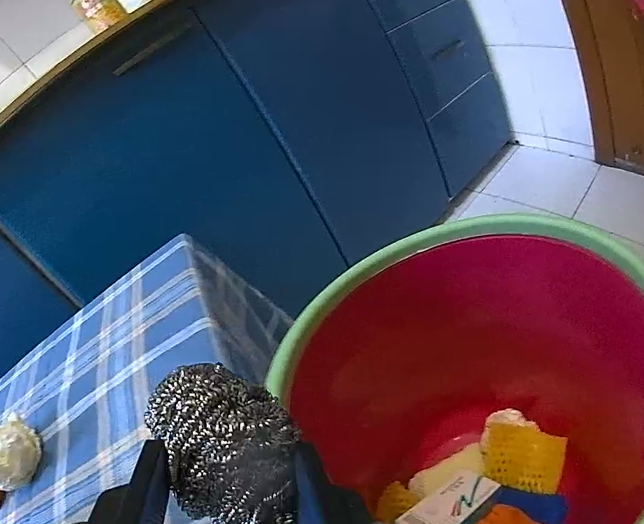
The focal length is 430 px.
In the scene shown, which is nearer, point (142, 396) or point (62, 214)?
point (142, 396)

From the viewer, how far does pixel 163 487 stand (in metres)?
0.092

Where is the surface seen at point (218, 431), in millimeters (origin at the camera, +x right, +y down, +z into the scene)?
(-26, 44, 103)

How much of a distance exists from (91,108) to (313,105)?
1.359 ft

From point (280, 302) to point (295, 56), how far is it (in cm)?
49.6

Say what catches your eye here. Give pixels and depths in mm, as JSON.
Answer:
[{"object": "red bin", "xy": [478, 328], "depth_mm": 329}, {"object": "steel scourer", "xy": [227, 440], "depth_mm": 101}]

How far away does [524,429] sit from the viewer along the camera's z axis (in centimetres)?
34.7

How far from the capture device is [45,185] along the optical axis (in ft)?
1.810

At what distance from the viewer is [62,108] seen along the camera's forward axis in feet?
1.768

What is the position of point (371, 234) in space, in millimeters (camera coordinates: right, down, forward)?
(116, -65, 988)

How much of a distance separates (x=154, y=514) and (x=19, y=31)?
1230 mm

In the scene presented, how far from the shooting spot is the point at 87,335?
1.224 ft

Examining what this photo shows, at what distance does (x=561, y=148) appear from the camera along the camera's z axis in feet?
3.790

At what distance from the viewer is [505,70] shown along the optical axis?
1118 millimetres

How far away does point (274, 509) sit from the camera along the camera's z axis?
0.305 ft

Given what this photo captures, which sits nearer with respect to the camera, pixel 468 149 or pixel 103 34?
pixel 103 34

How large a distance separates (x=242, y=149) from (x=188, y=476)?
0.700 m

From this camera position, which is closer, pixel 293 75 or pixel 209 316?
pixel 209 316
